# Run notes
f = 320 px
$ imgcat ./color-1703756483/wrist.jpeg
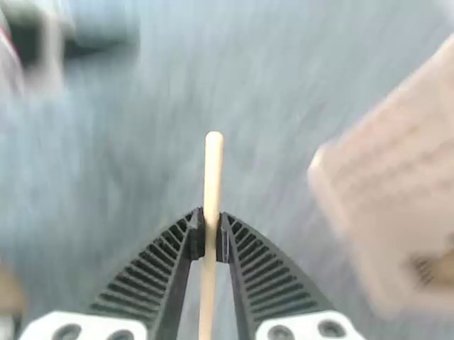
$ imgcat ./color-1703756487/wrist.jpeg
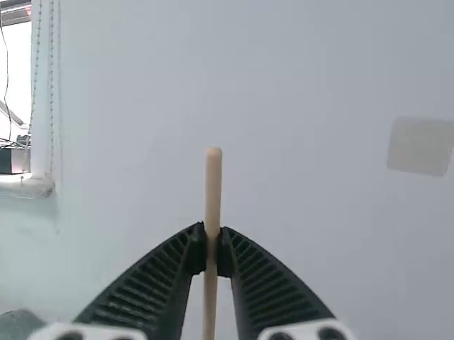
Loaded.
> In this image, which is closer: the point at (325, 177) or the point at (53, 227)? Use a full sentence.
In the depth comparison of the point at (325, 177) and the point at (53, 227), the closer one is the point at (325, 177).
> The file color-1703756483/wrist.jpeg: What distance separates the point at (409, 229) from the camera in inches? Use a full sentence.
The distance from the camera to the point at (409, 229) is 8.0in.
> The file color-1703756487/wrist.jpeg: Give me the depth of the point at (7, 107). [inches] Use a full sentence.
The camera's distance to the point at (7, 107) comes out to 24.3in.
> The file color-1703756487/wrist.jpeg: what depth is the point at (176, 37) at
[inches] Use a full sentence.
The point at (176, 37) appears at a camera distance of 16.5in.
